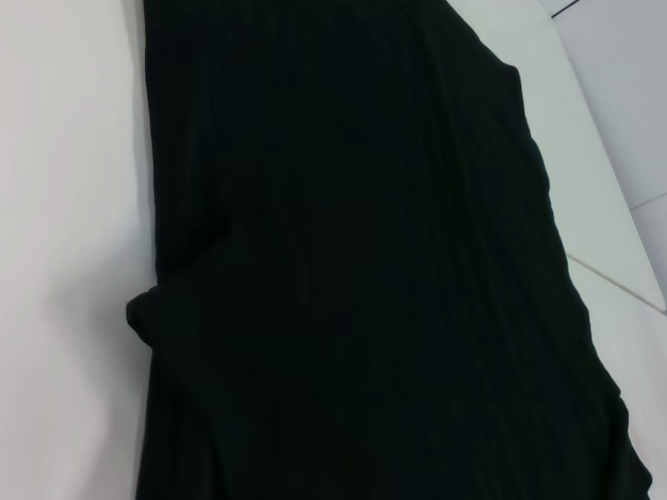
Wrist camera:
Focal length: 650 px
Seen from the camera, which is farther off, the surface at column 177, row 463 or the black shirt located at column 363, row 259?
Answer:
The black shirt located at column 363, row 259 is further away.
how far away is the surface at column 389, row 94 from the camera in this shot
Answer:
Approximately 507mm.
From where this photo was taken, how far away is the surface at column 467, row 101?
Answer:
That's 624mm.
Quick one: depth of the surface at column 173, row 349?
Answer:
Its depth is about 238mm.
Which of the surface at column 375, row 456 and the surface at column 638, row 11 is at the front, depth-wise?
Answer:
The surface at column 375, row 456 is closest.
